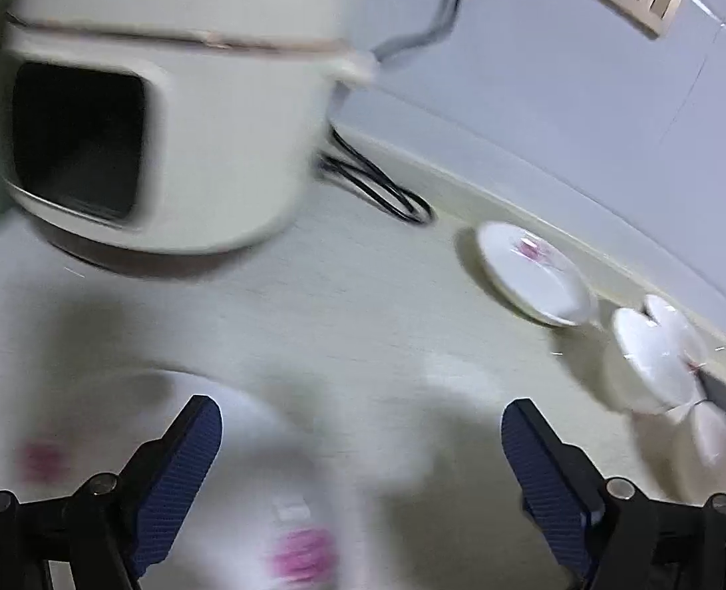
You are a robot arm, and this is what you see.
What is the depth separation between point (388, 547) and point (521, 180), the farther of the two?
245 mm
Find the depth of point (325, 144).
412 mm
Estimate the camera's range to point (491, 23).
319 mm
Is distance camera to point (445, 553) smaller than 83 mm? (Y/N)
N
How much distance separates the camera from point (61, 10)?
105 mm
